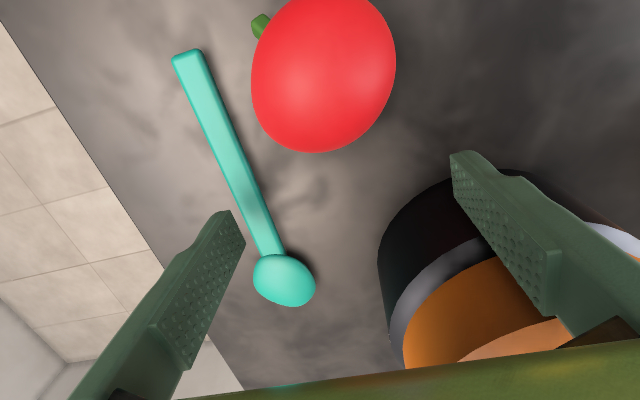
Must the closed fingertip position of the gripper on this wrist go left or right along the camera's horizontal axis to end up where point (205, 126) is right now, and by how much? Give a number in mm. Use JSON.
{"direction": "left", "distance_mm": 66}

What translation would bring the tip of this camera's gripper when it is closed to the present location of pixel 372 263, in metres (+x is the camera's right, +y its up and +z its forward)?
(0.025, -0.039, 0.049)

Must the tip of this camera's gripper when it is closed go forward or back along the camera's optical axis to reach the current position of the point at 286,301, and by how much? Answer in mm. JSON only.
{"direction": "forward", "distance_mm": 52}

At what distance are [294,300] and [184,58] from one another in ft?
0.491

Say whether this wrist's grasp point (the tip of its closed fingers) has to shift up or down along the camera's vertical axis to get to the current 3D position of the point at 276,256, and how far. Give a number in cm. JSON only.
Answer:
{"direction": "down", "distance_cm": 3.3}

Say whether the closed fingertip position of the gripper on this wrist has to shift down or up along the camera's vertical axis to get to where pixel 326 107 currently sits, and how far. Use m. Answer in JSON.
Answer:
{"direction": "up", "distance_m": 0.032}

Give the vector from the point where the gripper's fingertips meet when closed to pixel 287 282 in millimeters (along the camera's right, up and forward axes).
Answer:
(-29, -50, 45)

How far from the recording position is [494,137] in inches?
6.03

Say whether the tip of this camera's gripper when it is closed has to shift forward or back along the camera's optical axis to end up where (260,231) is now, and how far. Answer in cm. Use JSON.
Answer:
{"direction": "forward", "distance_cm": 3.4}

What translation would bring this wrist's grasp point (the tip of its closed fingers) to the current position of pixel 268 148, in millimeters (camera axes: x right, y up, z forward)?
(-36, 29, 16)

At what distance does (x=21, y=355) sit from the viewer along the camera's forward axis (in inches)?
62.41

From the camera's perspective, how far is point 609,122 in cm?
14.7

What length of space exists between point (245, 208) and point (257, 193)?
0.012 meters

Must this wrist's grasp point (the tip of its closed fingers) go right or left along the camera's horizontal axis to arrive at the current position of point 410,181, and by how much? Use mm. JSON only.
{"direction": "right", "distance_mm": 41}

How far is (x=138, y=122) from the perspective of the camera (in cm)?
15.9

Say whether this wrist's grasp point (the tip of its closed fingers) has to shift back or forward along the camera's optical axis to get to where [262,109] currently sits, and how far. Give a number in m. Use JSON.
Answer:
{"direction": "back", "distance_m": 0.037}

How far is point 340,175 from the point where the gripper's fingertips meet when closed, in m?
0.026

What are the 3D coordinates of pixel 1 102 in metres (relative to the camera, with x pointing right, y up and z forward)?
(-1.129, 0.346, 1.077)

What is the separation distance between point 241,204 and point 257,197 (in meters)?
0.011

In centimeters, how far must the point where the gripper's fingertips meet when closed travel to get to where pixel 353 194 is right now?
2.9
